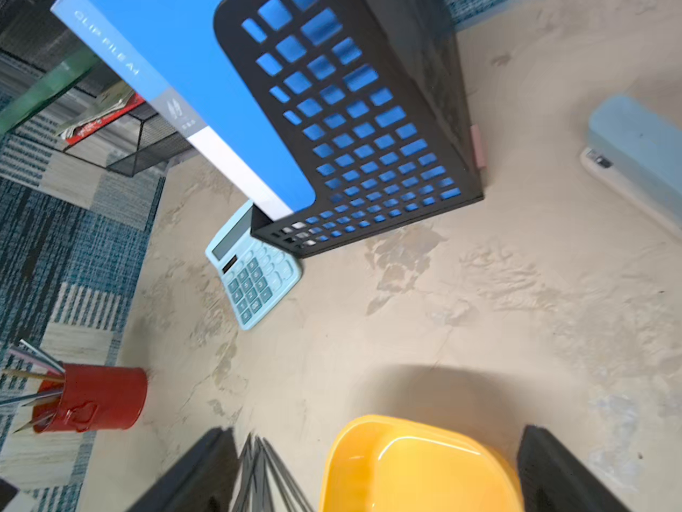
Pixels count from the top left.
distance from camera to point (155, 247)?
0.79 m
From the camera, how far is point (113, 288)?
0.81 m
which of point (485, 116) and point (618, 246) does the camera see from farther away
Point (485, 116)
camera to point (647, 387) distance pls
0.25 m
